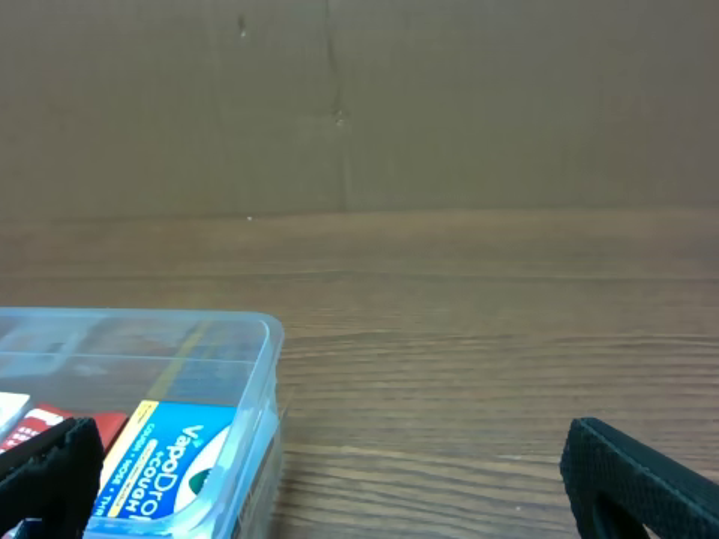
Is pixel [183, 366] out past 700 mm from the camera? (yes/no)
No

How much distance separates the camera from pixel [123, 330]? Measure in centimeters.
Roughly 28.3 cm

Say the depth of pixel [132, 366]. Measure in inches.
Roughly 11.6 in

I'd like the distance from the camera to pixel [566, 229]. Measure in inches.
Roughly 21.8 in

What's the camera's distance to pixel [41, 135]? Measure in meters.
Roughly 0.622 m

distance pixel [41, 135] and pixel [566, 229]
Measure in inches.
Roughly 26.6 in

